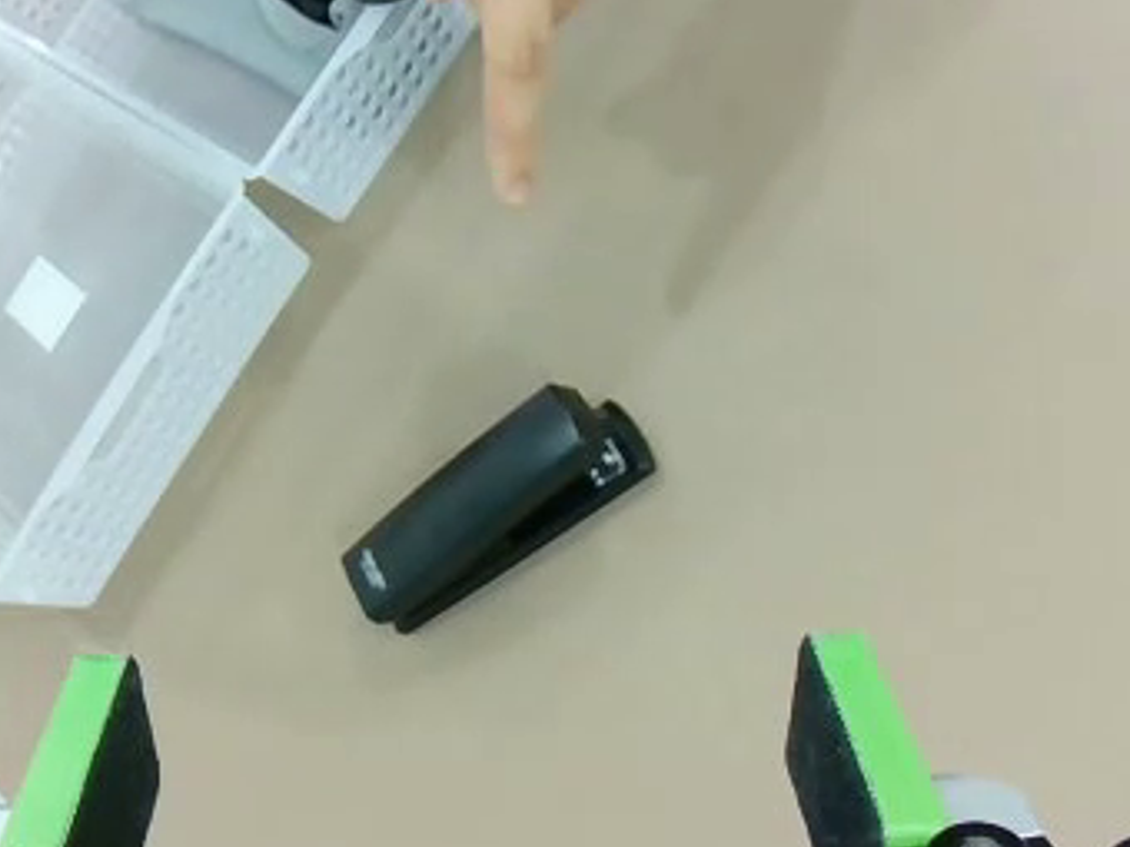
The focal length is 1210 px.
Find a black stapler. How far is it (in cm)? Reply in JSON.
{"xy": [560, 456], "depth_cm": 41.4}
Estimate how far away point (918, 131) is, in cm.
43.8
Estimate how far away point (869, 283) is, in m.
0.429
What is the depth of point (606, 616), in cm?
43.2
